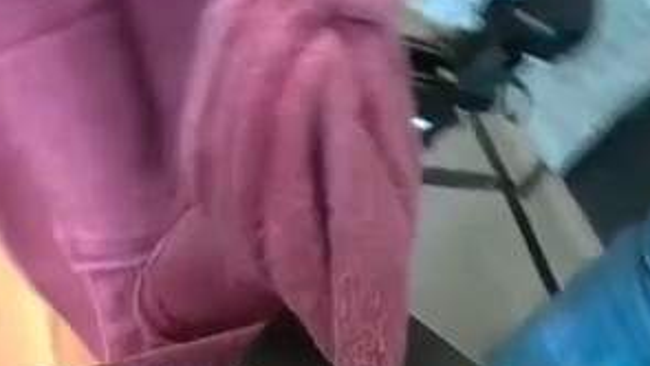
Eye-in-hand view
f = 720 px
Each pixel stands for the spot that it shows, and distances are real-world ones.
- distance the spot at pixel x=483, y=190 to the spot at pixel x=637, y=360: 149cm.
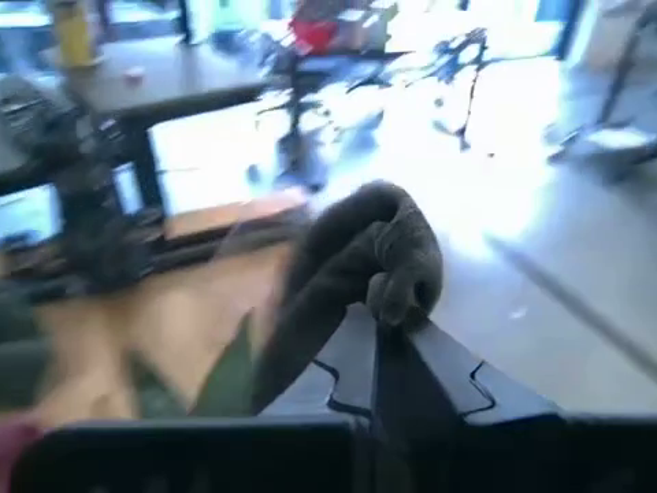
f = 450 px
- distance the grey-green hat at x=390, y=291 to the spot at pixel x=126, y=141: 115cm.
